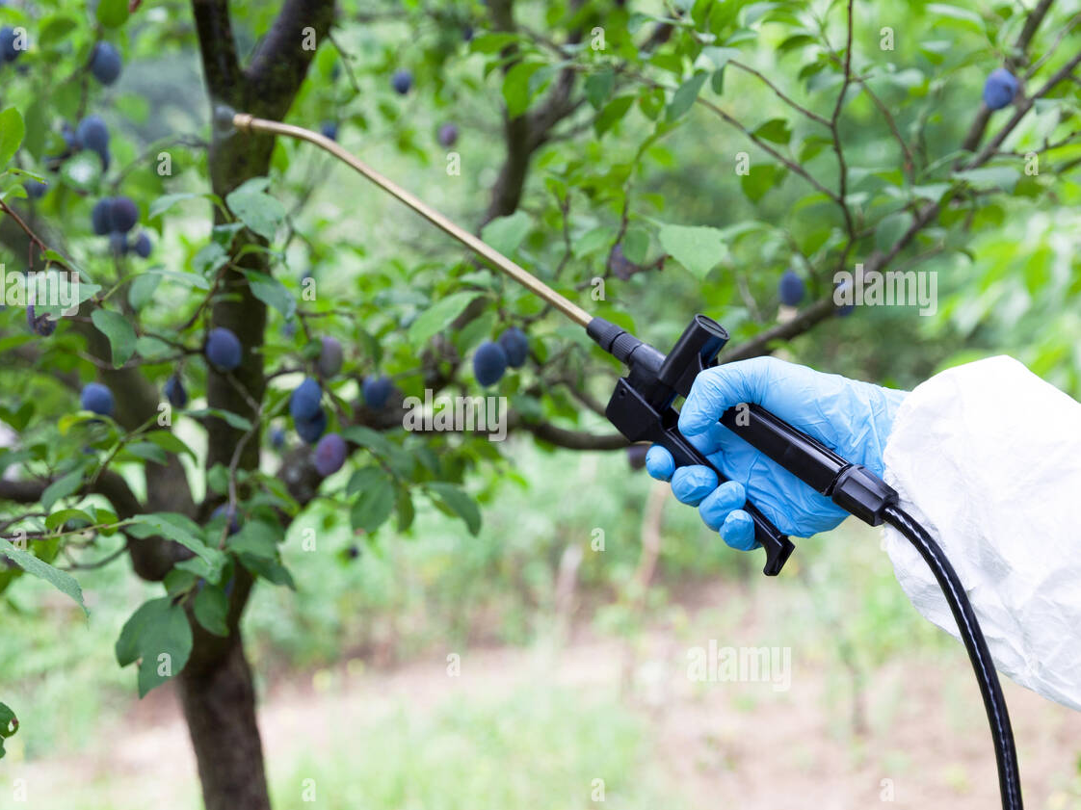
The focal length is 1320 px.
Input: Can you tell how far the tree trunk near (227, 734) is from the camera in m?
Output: 1.126 m.
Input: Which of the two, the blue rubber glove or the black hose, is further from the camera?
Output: The blue rubber glove.
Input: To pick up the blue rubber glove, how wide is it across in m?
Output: 0.115 m.
